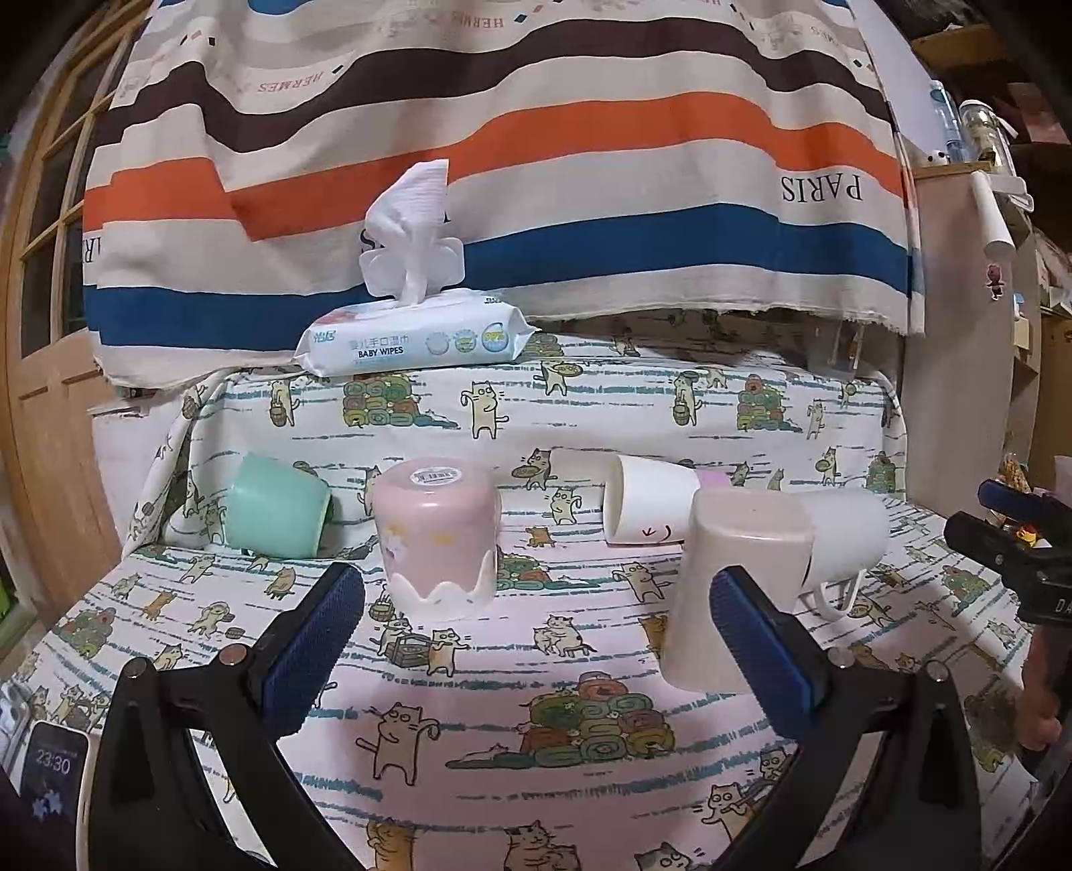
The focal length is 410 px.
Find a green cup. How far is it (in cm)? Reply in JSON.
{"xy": [275, 508], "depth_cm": 29.8}
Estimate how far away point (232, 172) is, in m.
0.266
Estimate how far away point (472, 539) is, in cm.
24.8
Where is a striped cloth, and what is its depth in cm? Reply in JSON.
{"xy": [510, 168], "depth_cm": 35.5}
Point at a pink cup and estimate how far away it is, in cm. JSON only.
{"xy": [437, 537], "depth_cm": 23.7}
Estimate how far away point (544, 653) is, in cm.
22.7
